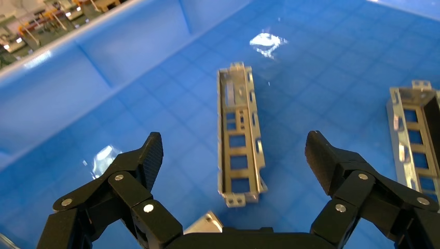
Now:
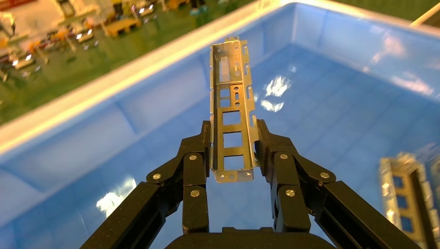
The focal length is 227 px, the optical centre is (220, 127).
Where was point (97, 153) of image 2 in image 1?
[66, 110]
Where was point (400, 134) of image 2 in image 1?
[412, 65]
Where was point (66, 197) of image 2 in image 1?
[36, 159]
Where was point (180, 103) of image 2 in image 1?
[158, 51]
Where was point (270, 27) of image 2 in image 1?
out of view
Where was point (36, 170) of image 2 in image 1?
out of view
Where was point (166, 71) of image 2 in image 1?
[134, 10]
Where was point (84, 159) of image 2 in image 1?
[52, 117]
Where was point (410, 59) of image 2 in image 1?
out of view
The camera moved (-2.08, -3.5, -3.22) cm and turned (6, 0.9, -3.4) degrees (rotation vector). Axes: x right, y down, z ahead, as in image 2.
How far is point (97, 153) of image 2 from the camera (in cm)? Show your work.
Same point in image 1: (66, 110)
Lens distortion: small
Without the rotation = (66, 110) rotated by (-6, -0.9, 3.4) degrees = (62, 124)
Parallax in x = 62 − 97 = -35 px
Pixels from centre = 62 − 220 = -158 px
Depth = (focal length × move right − pixels from centre × move ahead) ÷ parallax = (227 × (-2.08) − (-158) × (-3.22)) ÷ (-35) = (-472.16 − 508.76) ÷ (-35) = -980.92 ÷ (-35) = 28.0 cm
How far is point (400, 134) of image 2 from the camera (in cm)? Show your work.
Same point in image 1: (412, 65)
Lens distortion: small
Without the rotation = (412, 65) rotated by (-6, -0.9, 3.4) degrees = (405, 101)
Parallax in y = 101 − 134 = -33 px
Pixels from centre = 101 − 127 = -26 px
Depth = (focal length × move down − pixels from centre × move ahead) ÷ parallax = (227 × (-3.5) − (-26) × (-3.22)) ÷ (-33) = (-794.5 − 83.72) ÷ (-33) = -878.22 ÷ (-33) = 26.6 cm
